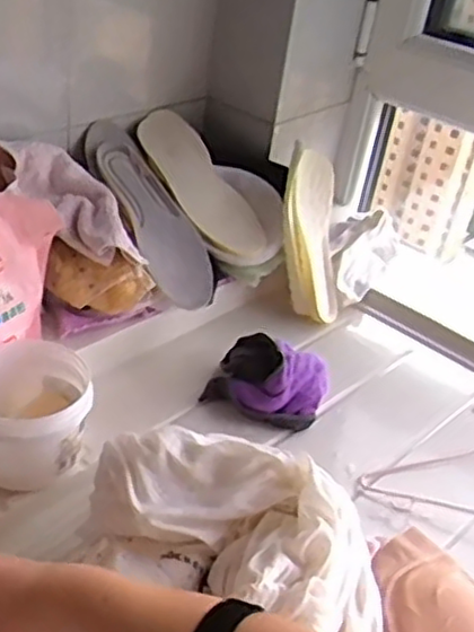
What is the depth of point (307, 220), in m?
1.019
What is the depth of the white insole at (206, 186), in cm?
101.7
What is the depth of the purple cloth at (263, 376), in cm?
85.5
